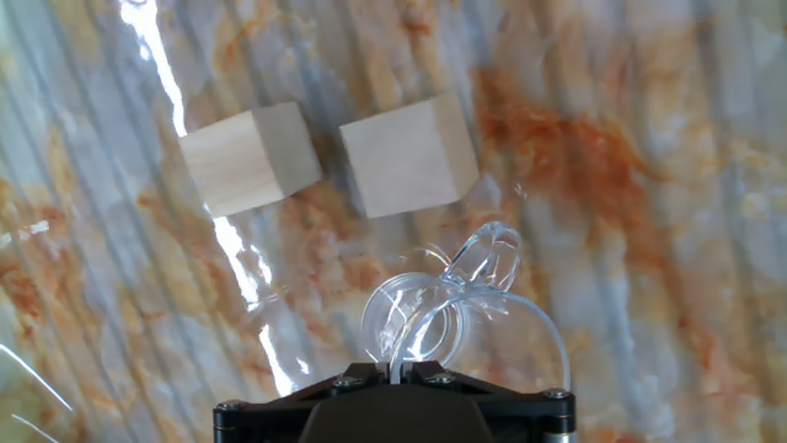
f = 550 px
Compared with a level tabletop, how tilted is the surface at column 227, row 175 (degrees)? 1
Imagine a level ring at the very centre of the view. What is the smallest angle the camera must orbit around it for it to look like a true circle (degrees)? 26
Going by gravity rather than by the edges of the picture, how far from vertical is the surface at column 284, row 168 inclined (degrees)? 0
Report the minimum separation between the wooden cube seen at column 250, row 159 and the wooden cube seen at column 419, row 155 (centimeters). 5.1
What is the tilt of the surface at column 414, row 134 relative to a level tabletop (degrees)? 1
